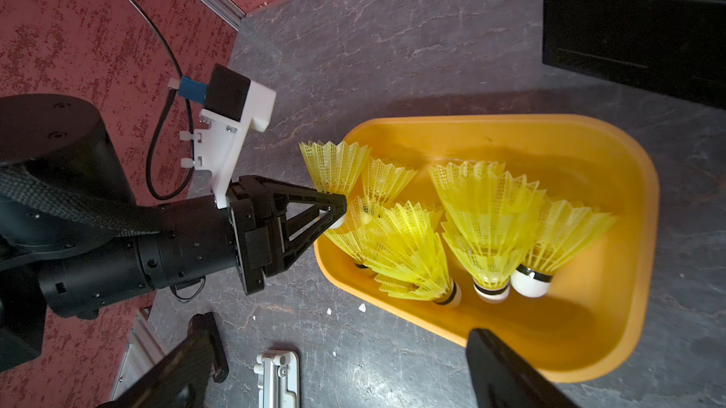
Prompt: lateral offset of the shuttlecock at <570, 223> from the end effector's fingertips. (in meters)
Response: 0.156 meters right.

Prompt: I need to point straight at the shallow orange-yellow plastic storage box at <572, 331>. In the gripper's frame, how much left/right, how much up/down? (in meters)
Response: 0.175 meters right, 0.087 meters down.

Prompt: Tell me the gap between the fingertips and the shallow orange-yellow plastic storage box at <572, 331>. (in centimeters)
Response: 20.9 centimeters.

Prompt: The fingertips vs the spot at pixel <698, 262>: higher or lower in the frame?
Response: Lower.

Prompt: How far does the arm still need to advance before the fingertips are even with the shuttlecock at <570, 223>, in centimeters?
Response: 9.3 centimeters.

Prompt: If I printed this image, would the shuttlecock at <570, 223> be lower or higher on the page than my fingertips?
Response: Higher.

